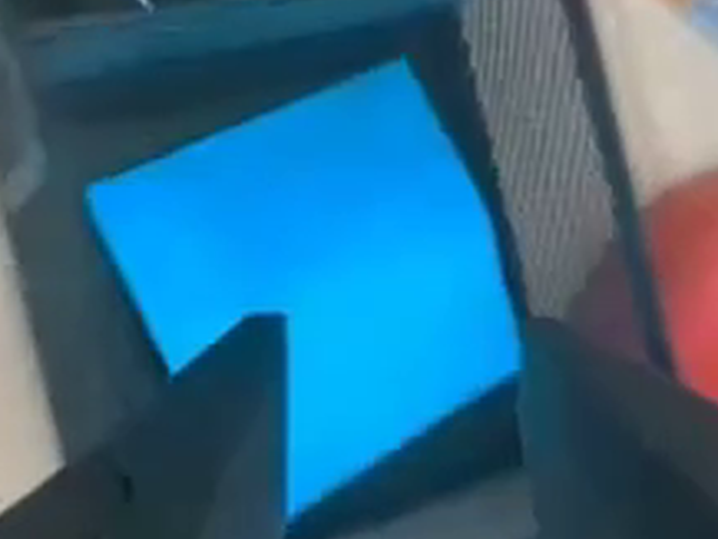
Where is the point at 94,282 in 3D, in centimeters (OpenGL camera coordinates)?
(-4.9, -0.2, -19.6)

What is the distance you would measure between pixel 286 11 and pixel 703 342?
0.379 ft

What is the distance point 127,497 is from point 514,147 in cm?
17.9

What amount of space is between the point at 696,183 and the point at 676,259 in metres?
0.028

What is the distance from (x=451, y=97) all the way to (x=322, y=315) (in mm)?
55

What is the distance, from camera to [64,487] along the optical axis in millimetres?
68

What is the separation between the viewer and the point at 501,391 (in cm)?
22.9

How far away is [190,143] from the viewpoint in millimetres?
202

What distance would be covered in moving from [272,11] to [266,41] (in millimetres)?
13

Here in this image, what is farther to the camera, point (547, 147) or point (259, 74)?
point (547, 147)

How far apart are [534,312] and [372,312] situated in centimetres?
4.0

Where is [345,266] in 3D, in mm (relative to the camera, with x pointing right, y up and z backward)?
(-3, 1, -215)

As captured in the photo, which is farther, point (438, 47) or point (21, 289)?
point (438, 47)

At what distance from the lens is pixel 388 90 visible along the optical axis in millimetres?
220

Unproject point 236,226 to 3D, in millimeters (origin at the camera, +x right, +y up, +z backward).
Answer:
(-24, 9, -205)

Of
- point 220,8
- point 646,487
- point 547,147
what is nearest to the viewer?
point 646,487

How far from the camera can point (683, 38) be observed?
0.857ft

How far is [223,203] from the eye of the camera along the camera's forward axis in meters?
0.204

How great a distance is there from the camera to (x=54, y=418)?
196 mm

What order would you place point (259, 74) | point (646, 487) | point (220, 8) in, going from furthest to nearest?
point (259, 74) > point (220, 8) > point (646, 487)

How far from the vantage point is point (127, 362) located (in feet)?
0.653

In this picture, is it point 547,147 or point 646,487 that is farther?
point 547,147

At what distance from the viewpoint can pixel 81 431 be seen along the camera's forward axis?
197 mm
